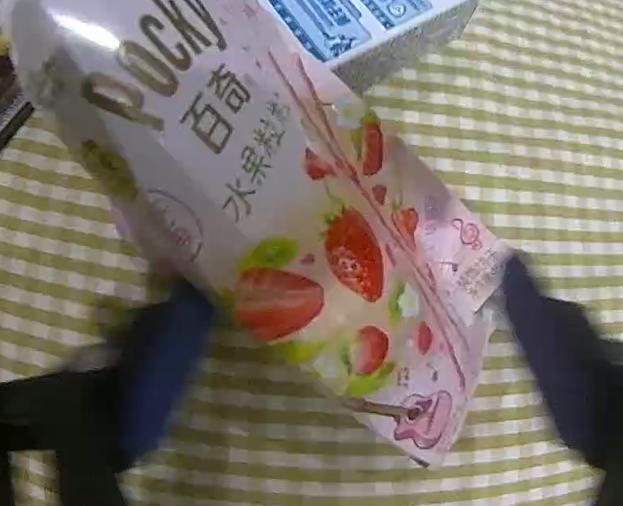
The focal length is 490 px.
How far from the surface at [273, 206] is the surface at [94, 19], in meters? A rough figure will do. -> 0.05 meters.
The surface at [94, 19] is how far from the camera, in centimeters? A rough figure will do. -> 7 centimeters.
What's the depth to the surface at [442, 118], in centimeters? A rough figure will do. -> 19 centimeters.
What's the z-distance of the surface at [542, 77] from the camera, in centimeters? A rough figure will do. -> 20 centimeters.
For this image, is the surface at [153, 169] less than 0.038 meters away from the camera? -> No.
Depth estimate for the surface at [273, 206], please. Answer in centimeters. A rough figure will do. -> 10 centimeters.
